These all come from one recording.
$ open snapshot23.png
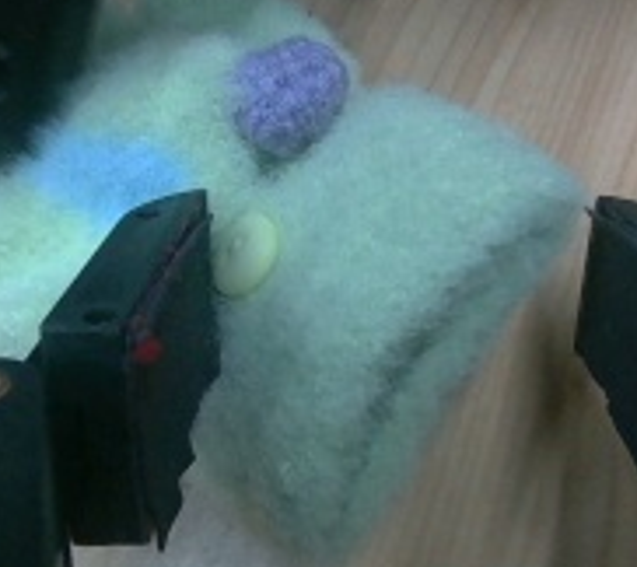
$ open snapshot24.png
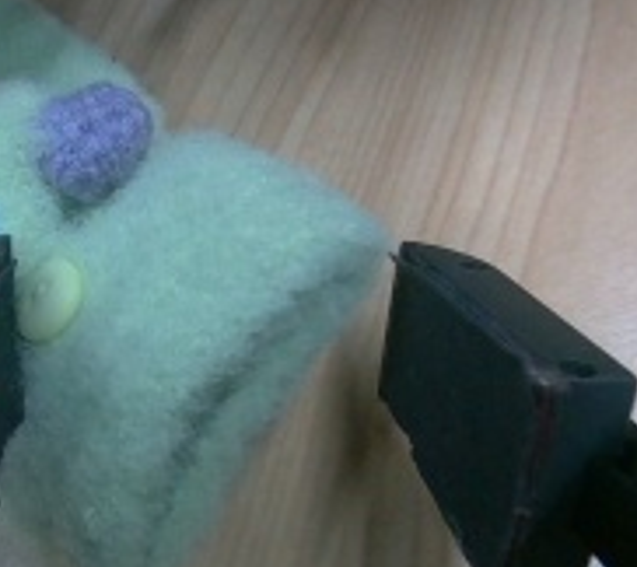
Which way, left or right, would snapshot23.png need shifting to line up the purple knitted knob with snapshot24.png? left
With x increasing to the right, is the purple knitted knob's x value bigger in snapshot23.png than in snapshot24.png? yes
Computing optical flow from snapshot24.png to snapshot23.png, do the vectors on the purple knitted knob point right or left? right
